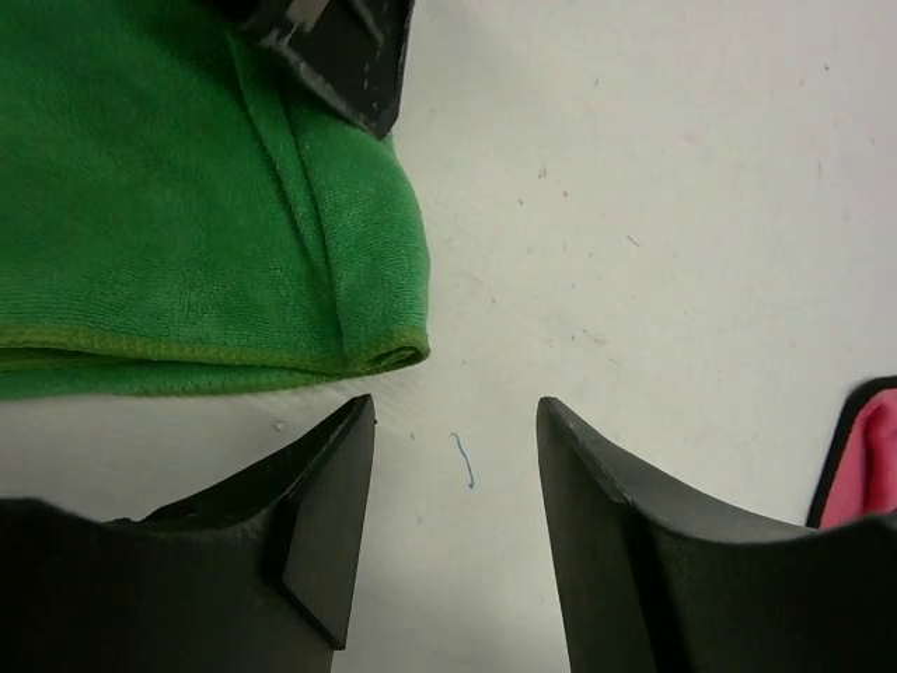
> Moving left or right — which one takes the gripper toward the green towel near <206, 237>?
left
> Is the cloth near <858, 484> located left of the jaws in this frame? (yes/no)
No.
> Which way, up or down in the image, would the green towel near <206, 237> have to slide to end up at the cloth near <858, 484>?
down
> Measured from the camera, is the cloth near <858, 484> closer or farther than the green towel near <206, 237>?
farther
